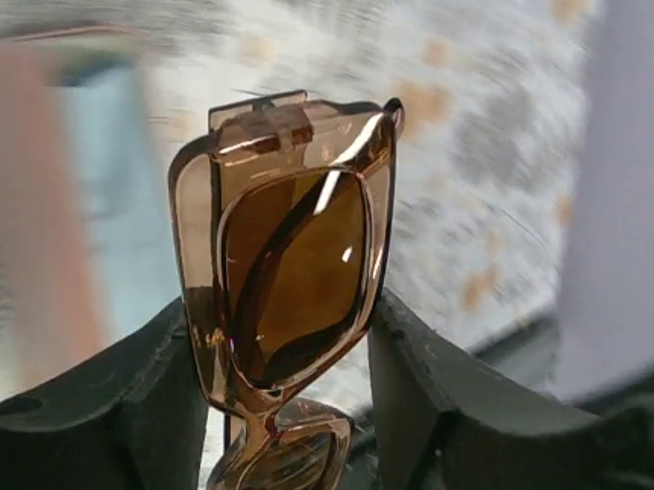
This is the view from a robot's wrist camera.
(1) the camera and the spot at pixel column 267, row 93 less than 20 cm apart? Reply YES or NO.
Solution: NO
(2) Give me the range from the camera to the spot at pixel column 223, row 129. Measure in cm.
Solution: Approximately 9.8 cm
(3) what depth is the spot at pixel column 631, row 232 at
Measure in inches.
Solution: Approximately 28.7 in
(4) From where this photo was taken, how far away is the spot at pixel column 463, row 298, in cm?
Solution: Approximately 57.3 cm
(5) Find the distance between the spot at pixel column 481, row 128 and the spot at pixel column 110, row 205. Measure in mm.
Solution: Approximately 360 mm
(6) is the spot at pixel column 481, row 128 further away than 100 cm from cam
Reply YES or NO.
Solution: NO
